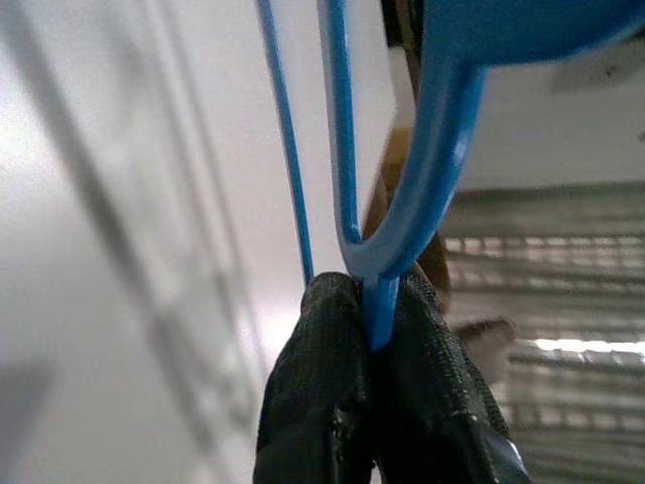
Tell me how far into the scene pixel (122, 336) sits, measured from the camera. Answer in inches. 5.2 inches or so.
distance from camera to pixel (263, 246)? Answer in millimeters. It's 219 millimeters away.
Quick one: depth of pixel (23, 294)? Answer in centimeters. Its depth is about 10.2 centimeters.
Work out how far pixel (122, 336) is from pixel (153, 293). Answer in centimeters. My estimate is 1.8 centimeters.
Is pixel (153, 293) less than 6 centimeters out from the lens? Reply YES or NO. NO
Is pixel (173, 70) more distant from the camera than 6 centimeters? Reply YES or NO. YES
